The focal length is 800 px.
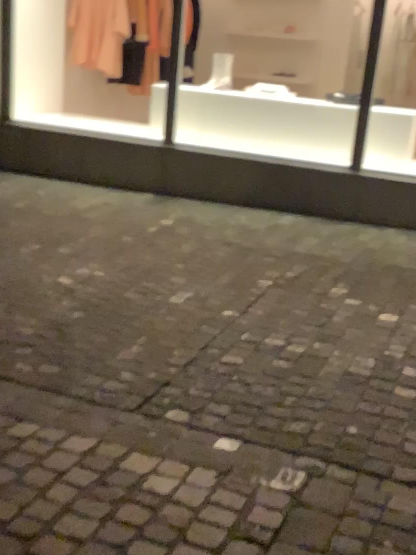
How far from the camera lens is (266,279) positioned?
4559 millimetres

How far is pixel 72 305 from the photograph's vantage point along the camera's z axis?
4.00 meters

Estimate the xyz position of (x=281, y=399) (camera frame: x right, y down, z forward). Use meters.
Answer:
(0.29, 0.48, 3.18)

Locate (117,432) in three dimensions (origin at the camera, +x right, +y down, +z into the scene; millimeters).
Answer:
(-319, 548, 2842)

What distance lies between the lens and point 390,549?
2.28 m

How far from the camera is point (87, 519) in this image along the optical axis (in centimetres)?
231

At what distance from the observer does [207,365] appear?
345cm

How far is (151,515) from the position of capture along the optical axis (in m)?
2.36

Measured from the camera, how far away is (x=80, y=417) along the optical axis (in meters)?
2.93

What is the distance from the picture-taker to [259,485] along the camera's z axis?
8.44ft

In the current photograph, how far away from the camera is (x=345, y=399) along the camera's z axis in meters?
3.21
